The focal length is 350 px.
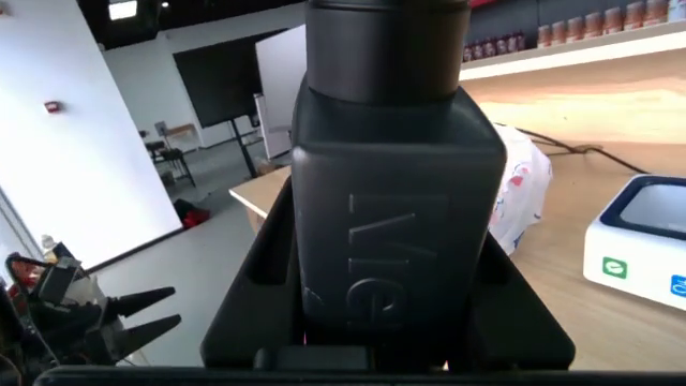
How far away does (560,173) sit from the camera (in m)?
0.56

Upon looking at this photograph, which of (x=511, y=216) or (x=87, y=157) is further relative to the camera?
(x=87, y=157)

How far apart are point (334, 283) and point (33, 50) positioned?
3960mm

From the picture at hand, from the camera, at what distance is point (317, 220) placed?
0.206 ft

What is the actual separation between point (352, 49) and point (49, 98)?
388.4 cm

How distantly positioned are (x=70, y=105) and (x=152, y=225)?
125.5 centimetres

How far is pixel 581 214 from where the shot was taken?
434mm

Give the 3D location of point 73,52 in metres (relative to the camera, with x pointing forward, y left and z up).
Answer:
(3.001, 2.307, 1.222)

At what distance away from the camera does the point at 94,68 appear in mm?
3084

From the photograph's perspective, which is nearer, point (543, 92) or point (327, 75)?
point (327, 75)

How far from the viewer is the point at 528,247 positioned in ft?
1.34

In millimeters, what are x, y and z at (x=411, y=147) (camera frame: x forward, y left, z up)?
(57, -11, 7)

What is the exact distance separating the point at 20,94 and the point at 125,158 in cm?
87.5

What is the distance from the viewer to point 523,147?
1.510 ft

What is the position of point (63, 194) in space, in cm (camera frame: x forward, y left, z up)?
(306.4, 243.8, -0.6)

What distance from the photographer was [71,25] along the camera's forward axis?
2.97m

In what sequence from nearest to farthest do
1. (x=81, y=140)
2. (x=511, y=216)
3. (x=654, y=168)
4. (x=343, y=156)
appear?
(x=343, y=156)
(x=511, y=216)
(x=654, y=168)
(x=81, y=140)

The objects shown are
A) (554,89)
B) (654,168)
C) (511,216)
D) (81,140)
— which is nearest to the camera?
(511,216)

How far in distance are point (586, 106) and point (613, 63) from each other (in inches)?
3.22

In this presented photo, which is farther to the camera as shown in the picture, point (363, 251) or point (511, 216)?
point (511, 216)

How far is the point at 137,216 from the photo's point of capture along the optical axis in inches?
132.34

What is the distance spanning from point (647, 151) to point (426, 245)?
66.5cm

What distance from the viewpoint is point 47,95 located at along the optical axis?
9.661 ft
